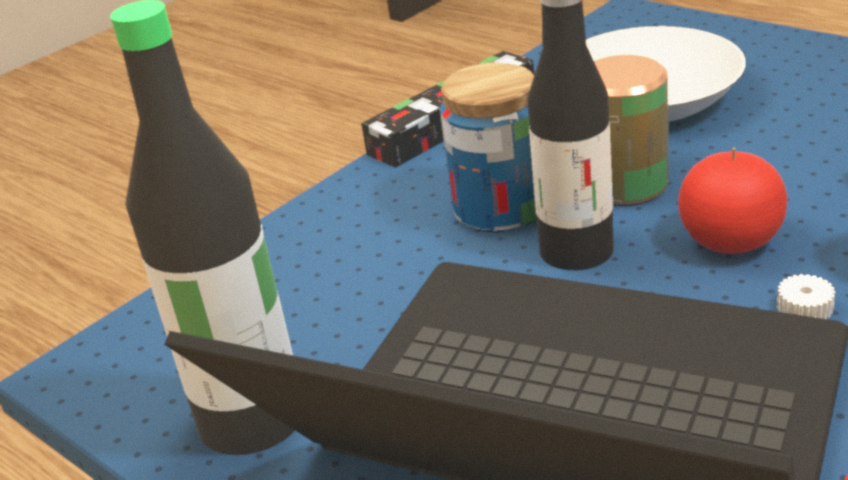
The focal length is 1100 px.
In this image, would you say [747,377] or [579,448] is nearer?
[579,448]

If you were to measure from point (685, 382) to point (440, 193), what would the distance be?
1.113 ft

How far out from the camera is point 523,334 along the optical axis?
79.2cm

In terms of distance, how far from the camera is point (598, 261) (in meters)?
0.87

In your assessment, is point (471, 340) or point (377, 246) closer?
point (471, 340)

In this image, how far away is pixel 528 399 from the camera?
2.401ft

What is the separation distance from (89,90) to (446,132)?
2411 millimetres

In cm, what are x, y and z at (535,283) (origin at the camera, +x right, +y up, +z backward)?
(8.5, -3.3, -84.1)

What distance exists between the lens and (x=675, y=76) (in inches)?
43.99

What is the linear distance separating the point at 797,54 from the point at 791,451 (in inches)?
23.41

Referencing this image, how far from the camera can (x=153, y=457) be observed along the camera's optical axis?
74.9 centimetres

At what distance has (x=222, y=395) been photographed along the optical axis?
712 mm

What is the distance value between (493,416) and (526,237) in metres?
0.43

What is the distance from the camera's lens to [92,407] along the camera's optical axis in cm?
80.2

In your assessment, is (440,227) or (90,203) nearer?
(440,227)

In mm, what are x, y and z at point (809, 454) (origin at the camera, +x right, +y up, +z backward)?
(231, -129, -662)

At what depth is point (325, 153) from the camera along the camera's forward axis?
259.7 centimetres

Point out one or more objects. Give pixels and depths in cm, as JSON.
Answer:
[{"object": "gear", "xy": [806, 296], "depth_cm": 78.2}, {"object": "laptop", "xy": [563, 366], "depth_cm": 75.7}]
